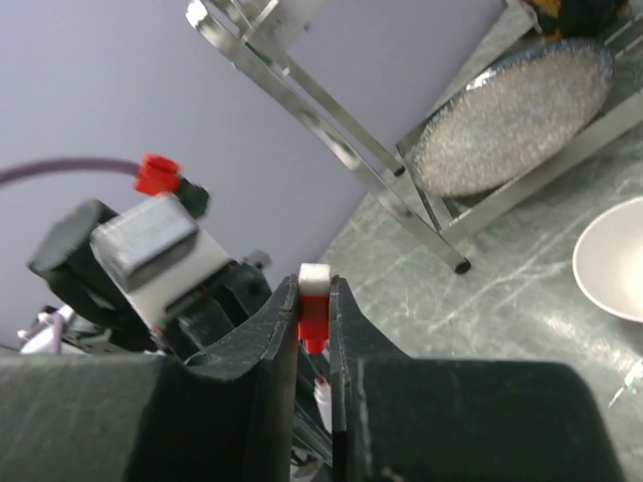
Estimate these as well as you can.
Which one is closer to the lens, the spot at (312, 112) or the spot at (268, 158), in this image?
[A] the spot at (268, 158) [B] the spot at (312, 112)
[B] the spot at (312, 112)

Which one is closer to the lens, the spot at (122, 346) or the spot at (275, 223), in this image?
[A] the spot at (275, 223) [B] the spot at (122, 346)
[B] the spot at (122, 346)

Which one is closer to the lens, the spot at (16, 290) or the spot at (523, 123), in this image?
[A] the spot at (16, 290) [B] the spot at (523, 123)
[B] the spot at (523, 123)

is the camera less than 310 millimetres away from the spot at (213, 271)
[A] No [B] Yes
[B] Yes

